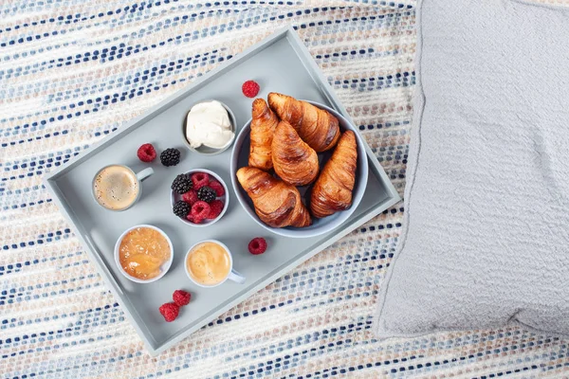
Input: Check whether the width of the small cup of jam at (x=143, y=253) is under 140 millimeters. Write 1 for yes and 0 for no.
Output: 1
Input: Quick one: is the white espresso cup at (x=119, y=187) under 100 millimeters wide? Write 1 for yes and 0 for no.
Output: 1
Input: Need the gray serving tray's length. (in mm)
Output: about 413 millimeters
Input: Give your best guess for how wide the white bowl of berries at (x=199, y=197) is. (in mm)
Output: about 78 millimeters
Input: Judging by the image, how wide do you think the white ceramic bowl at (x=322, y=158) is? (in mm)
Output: about 178 millimeters
